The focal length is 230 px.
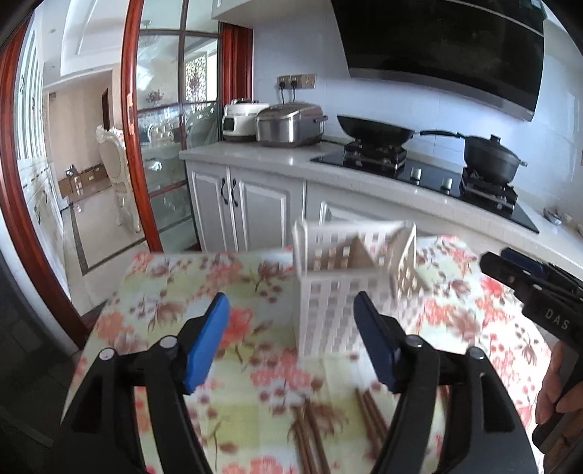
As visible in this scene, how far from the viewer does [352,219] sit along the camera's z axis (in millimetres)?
695

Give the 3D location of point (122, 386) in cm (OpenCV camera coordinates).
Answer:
(-6.2, 5.5, 5.4)

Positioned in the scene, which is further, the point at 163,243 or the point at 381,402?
the point at 163,243

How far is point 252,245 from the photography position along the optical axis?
1059 mm

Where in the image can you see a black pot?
(490,158)

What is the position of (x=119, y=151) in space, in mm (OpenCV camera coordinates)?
(-1523, -760, 1515)

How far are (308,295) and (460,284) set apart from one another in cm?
37.3

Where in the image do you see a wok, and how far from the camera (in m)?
(375,130), 0.679 m

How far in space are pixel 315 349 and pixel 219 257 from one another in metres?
0.275

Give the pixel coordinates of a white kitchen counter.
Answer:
(255, 154)

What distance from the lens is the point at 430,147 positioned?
2.953 ft

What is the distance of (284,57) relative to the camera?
109.9 cm

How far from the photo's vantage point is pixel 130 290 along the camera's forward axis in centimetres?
34.2

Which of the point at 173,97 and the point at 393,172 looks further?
the point at 173,97

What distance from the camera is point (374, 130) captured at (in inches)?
26.84

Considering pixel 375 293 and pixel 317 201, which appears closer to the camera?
pixel 375 293

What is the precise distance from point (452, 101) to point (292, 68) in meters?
0.914

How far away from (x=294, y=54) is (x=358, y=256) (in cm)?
137.1

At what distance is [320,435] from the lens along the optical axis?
0.173m

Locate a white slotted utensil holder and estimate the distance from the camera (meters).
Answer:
(352, 285), 0.189 meters

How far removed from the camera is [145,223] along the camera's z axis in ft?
3.779

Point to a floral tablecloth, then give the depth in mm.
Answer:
(173, 288), 358 mm
